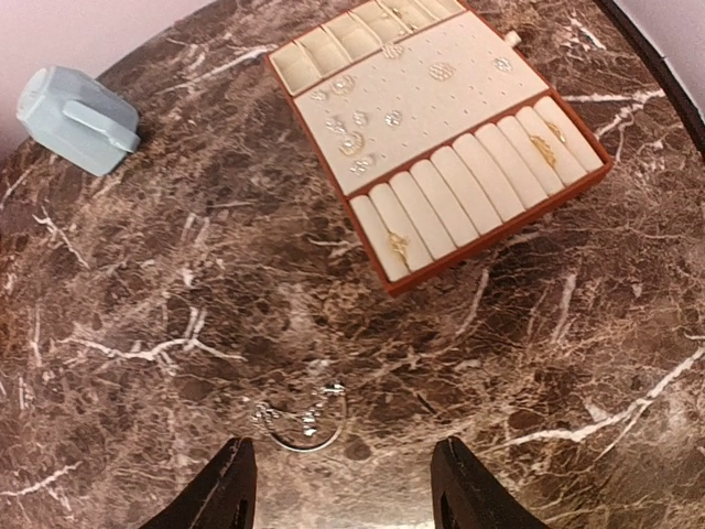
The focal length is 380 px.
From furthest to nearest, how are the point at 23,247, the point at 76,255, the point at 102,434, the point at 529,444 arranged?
1. the point at 23,247
2. the point at 76,255
3. the point at 102,434
4. the point at 529,444

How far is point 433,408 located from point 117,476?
0.27 m

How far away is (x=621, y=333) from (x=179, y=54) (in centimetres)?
45.8

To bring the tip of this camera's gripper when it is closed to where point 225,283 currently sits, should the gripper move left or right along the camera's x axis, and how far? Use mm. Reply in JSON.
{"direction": "left", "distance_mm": 82}

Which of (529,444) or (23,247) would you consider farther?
(23,247)

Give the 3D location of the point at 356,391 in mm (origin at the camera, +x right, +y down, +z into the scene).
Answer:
(8, 74, 214)

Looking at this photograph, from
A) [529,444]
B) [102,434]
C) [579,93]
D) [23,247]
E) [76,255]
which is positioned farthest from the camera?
[23,247]

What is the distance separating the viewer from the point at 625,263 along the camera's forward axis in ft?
0.60

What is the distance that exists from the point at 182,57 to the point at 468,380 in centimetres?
39.4

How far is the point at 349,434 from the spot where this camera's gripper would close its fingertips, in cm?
12.5

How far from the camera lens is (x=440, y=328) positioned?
0.21m

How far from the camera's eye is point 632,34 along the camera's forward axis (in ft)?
0.68

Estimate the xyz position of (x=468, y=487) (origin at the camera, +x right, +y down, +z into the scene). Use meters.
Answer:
(0.027, 0.047, 0.068)

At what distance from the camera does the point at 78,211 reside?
12.92 inches

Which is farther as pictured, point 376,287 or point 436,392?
point 376,287

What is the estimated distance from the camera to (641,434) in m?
0.16

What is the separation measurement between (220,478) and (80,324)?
0.31 meters

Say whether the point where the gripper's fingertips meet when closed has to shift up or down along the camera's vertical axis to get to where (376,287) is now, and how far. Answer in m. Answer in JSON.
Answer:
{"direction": "up", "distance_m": 0.039}

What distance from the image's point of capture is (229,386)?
0.778 feet

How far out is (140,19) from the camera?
359 millimetres

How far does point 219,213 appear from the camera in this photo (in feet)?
0.88

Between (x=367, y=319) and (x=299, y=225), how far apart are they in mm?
77

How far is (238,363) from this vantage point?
23.9cm

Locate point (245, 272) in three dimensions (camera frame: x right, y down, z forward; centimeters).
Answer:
(-6.6, 0.5, 25.2)

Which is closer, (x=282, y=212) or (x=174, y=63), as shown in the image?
(x=282, y=212)

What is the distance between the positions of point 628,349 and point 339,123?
22.4cm

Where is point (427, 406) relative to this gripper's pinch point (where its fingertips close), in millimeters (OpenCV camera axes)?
(48, 28, 107)
